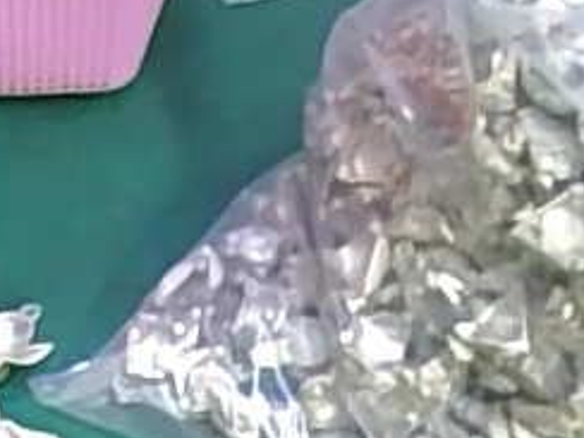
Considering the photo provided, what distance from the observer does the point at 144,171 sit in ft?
1.487

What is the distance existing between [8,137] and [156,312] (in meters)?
0.104

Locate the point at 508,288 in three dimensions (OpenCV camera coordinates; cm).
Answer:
(4.9, 1.6, 32.4)

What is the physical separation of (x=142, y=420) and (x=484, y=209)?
112 mm

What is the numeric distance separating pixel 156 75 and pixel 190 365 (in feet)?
0.481

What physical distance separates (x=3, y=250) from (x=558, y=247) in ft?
0.579

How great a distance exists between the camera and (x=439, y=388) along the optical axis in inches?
12.90

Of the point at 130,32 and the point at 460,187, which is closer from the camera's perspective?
the point at 460,187

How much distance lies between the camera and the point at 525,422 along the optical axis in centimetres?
31.9

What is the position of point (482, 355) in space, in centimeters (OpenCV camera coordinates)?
(4.3, 3.1, 32.2)

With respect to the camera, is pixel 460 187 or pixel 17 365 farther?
pixel 17 365

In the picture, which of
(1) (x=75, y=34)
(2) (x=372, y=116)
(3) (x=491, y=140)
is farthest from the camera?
(1) (x=75, y=34)

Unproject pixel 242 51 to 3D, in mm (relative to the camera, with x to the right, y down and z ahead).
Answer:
(-18, -61, 517)

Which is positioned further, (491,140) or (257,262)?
(257,262)

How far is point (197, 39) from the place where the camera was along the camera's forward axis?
51.3 cm

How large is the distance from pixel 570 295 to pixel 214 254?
118 millimetres

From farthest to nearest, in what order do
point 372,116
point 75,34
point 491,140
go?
point 75,34 > point 372,116 > point 491,140

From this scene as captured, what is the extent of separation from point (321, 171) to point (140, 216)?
79 mm

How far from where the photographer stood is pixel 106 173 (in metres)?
0.449

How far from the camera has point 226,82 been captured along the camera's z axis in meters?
0.498

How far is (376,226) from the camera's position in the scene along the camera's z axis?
348 millimetres

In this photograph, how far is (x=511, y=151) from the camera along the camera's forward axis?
0.304m

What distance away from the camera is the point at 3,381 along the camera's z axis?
1.213 feet
